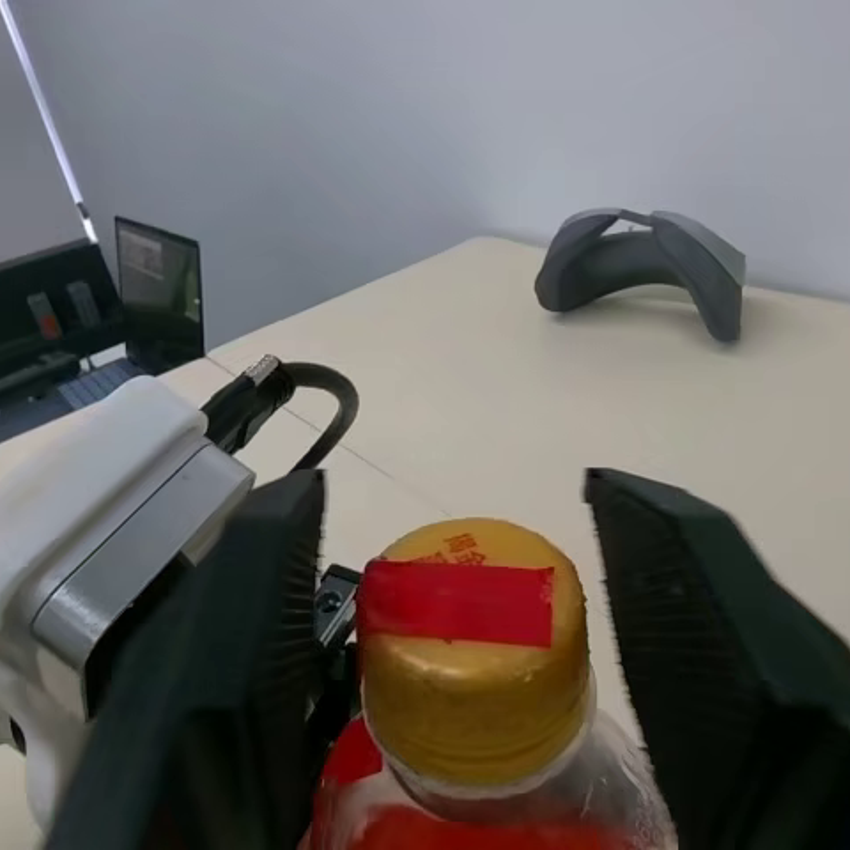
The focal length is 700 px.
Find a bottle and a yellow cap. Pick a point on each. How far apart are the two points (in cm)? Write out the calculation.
Bottle: pixel (484, 748), depth ≈ 7.5 cm
Yellow cap: pixel (471, 712), depth ≈ 7.5 cm
Gap in the image plane ≈ 0.4 cm
Depth gap = 7.5 − 7.5 = 0.0 cm
Total distance = √(gap in the image plane² + depth gap²) = √(0.4² + 0.0²) = 0.4 cm
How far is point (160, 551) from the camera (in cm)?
10.7
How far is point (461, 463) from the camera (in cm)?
45.0
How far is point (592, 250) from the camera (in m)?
0.56
